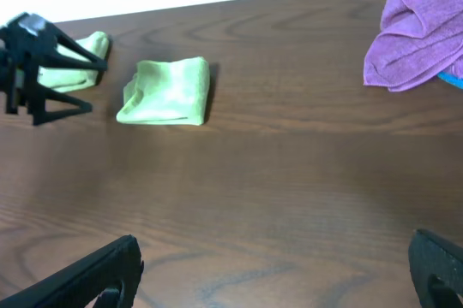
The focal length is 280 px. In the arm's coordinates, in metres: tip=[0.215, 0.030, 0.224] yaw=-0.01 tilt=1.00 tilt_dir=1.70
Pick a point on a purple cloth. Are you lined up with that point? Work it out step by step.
Purple cloth: at (445, 35)
Going straight down, the gripper lands at: (317, 301)
Gap right in the picture ≈ 0.192 m
Gap up in the picture ≈ 0.291 m
Picture right, in the arm's axes = (cos(yaw), sin(yaw)) = (cos(-0.01), sin(-0.01)) = (1.000, -0.010)
Picture up, in the arm's axes = (-sin(yaw), cos(yaw)) = (0.010, 1.000)
Move = gap right × picture right + gap up × picture up = 0.192 × (1.000, -0.010) + 0.291 × (0.010, 1.000) = (0.195, 0.289) m
New position = tip + move = (0.215, 0.030) + (0.195, 0.289) = (0.410, 0.319) m
Length of the move = √(0.195² + 0.289²) = 0.349 m
Lined up (within 0.02 m)? 0.349 ≥ 0.02, so no
